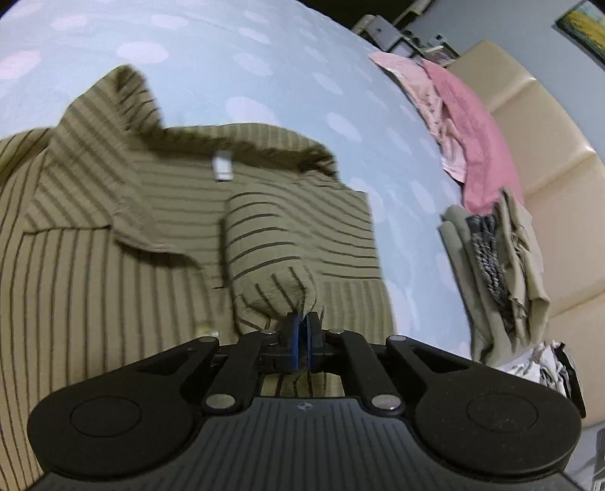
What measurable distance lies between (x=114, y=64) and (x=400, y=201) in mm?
432

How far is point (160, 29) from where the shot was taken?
274 mm

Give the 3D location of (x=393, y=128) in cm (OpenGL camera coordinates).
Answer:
(19.0, 26.5, -55.3)

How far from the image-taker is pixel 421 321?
0.316 m

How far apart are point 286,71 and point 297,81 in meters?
0.028

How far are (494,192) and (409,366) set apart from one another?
732 millimetres

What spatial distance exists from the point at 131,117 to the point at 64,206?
8.1 centimetres

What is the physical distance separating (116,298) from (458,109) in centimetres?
96.0

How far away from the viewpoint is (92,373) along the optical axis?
0.357ft

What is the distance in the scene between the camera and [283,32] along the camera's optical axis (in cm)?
49.8

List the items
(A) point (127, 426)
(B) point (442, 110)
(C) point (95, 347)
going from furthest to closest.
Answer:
(B) point (442, 110) → (C) point (95, 347) → (A) point (127, 426)

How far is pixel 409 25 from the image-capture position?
159.1 centimetres

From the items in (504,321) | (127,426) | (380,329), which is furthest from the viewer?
(504,321)

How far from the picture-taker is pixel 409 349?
8.4 centimetres

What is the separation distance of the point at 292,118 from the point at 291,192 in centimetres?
15.2

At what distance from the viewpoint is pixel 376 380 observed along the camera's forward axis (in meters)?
0.068

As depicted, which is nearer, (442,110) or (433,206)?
(433,206)

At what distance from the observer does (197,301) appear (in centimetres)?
16.3

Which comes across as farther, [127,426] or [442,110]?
[442,110]

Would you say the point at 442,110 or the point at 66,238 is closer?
the point at 66,238

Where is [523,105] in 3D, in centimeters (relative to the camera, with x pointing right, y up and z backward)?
(94.9, 63.6, -83.3)

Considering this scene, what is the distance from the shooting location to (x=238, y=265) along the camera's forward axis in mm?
174

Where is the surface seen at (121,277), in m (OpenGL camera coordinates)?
(-0.110, -0.015, -0.142)
